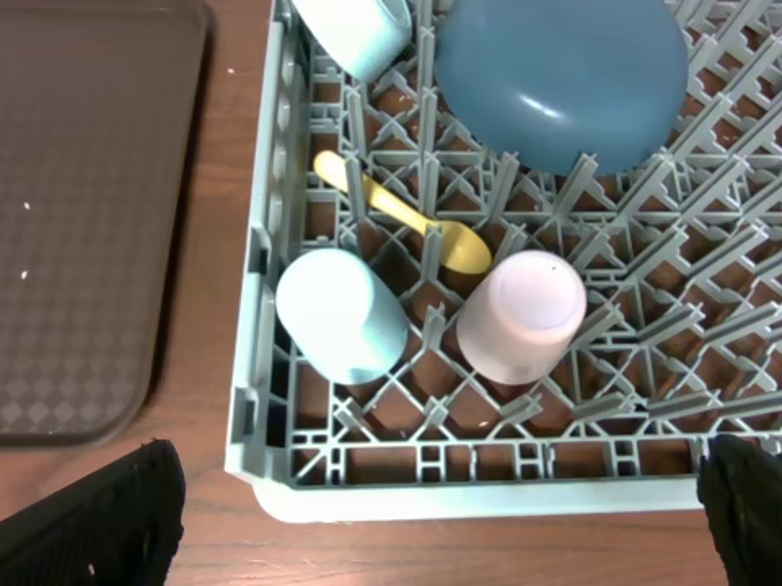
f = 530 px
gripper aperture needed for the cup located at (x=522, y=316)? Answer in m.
Approx. 0.058 metres.

